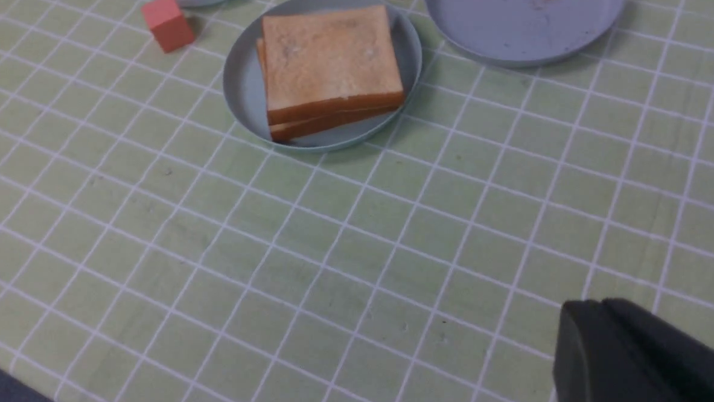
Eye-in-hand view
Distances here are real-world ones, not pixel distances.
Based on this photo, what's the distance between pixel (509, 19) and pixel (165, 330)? Approximately 41.6 centimeters.
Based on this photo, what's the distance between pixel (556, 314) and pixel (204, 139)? Approximately 34.2 centimeters.
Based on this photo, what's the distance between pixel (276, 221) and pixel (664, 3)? Approximately 41.7 centimeters.
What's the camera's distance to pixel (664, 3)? I'd estimate 51.4 centimeters.
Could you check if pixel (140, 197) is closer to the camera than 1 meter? yes
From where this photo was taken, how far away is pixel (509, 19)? Around 52.9 centimeters.
